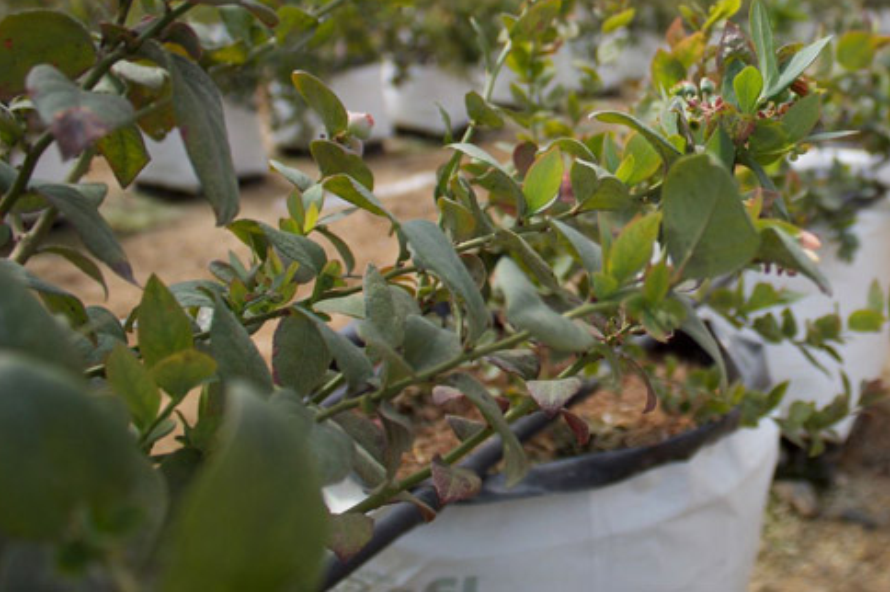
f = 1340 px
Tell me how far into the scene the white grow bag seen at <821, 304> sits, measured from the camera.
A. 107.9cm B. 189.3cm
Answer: B
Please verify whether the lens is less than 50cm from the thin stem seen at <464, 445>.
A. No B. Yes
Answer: A
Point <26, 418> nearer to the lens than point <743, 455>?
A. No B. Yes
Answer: B
